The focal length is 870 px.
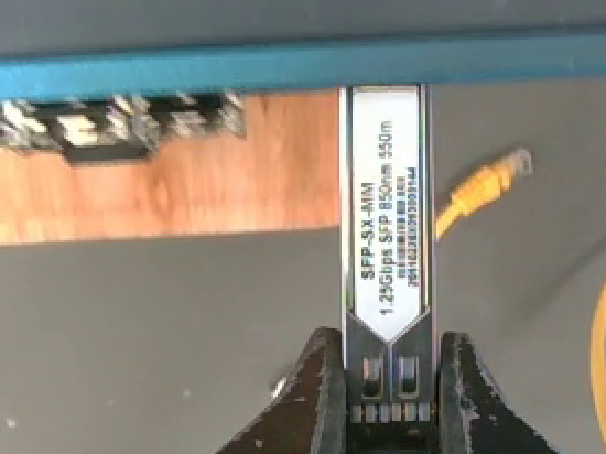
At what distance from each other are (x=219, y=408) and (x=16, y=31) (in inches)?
12.57

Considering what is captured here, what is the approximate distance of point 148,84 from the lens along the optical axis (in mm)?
112

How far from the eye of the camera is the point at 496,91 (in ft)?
1.321

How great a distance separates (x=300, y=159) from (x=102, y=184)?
0.290ft

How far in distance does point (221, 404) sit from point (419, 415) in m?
0.320

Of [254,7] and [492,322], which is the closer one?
[254,7]

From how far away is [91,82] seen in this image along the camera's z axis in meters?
0.111

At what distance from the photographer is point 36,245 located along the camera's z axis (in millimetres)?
411

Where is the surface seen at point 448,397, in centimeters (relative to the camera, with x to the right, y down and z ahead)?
(1.8, 2.1, 10.6)

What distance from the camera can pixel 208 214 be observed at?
399mm

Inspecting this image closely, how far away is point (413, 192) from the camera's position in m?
0.121

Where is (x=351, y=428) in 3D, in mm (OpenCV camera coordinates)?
(6, 23, 97)

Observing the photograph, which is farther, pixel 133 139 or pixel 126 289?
pixel 126 289

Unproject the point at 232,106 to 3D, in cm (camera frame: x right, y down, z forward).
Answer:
(-0.9, -1.6, 12.0)

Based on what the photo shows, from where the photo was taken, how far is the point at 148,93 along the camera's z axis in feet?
0.374

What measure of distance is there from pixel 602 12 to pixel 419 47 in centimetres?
2.5

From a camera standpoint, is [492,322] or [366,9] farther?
[492,322]

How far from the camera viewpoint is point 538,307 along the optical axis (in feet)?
1.329

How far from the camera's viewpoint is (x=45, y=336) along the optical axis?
0.412 meters

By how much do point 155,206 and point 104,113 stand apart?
0.283 m

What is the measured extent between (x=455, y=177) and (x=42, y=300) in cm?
19.8
